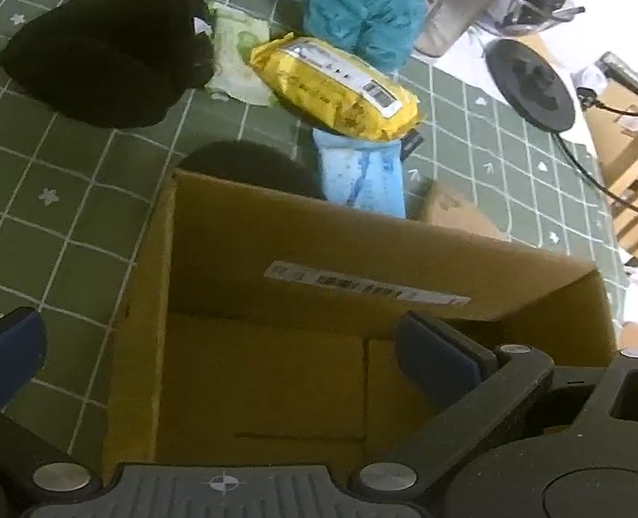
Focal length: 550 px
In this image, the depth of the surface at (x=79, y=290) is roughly 33 cm.
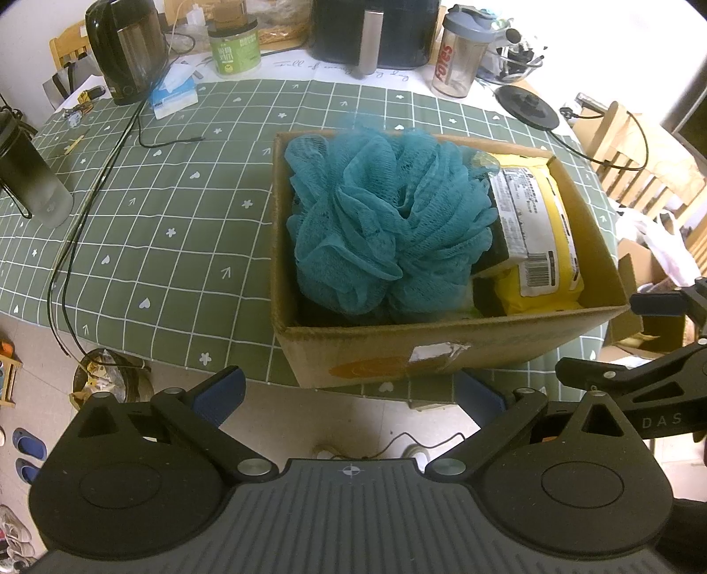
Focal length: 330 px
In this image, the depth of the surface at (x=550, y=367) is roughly 34 cm.
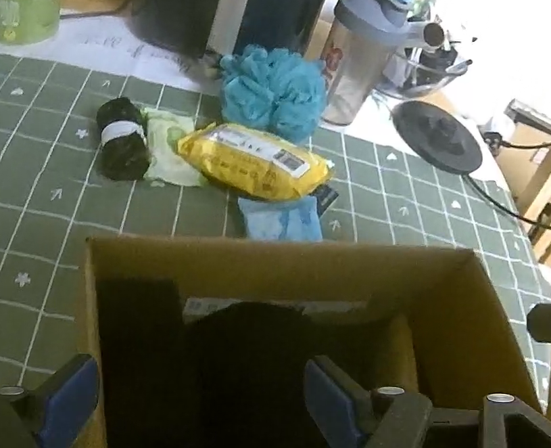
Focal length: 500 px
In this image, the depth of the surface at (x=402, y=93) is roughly 76 cm.
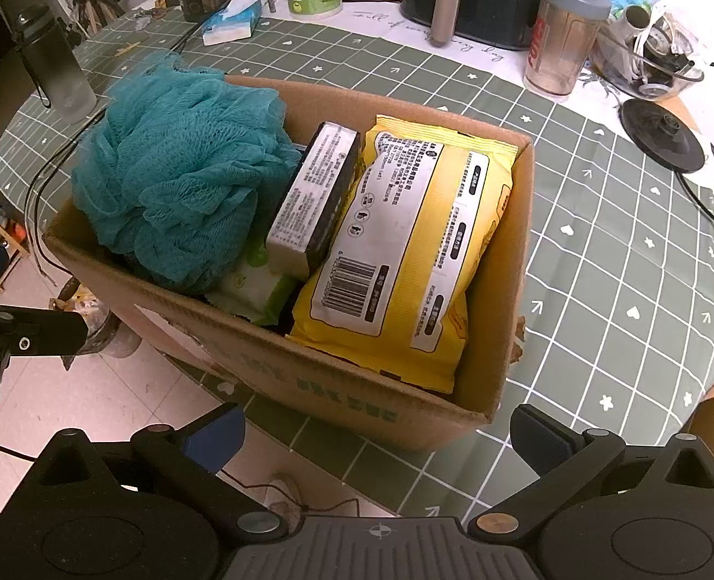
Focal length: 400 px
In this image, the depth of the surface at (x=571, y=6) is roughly 34 cm.
